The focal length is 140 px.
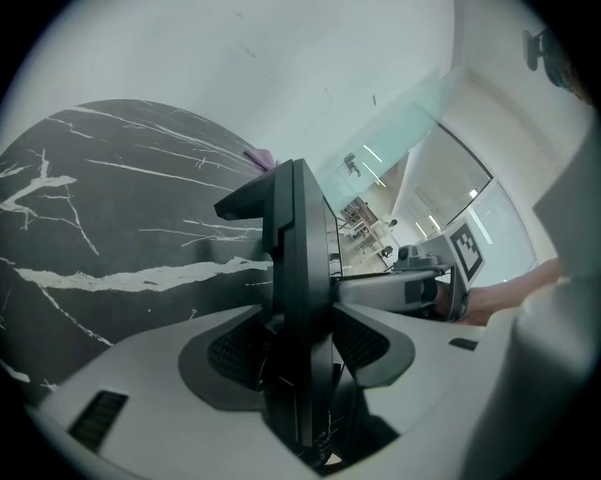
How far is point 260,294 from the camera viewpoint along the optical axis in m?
0.148

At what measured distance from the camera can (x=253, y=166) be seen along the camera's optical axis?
15.10 inches

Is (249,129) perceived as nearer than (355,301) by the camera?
No

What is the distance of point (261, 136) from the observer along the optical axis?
558 mm

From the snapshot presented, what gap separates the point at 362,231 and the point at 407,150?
9.474 ft

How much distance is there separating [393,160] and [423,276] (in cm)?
172.1

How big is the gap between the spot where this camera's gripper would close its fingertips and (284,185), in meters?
0.100

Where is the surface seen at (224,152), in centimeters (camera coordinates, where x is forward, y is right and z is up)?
(30.8, -18.9, 21.8)

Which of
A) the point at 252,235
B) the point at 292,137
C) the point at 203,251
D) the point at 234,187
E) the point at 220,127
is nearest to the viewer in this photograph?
the point at 203,251

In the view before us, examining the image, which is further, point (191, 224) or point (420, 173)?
point (420, 173)

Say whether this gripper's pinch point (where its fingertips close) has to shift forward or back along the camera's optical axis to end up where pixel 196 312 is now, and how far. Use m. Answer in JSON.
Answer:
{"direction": "back", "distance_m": 0.018}

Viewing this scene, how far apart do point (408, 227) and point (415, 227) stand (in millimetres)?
235

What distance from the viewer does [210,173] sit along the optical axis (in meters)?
0.215

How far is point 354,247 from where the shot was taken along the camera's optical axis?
3982mm

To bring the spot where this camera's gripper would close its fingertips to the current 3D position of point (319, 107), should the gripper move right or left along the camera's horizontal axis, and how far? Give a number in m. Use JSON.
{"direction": "right", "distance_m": 0.096}

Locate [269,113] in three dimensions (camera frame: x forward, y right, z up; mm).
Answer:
(486, -123, 528)

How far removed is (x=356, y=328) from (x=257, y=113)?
717 millimetres

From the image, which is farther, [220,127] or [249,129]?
[249,129]

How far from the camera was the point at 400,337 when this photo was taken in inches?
2.07

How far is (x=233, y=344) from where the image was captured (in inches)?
2.68

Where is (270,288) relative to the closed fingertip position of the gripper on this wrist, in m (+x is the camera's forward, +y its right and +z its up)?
(0.055, -0.042, -0.009)

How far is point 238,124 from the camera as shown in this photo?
0.460 m

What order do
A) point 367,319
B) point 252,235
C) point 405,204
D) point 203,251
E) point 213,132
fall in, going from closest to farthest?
1. point 367,319
2. point 203,251
3. point 252,235
4. point 213,132
5. point 405,204

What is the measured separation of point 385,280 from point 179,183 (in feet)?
0.853

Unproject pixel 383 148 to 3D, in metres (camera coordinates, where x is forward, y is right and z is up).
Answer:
(1.041, 0.763, 0.799)

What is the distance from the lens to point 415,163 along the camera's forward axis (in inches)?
89.15

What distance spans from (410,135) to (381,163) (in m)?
0.431
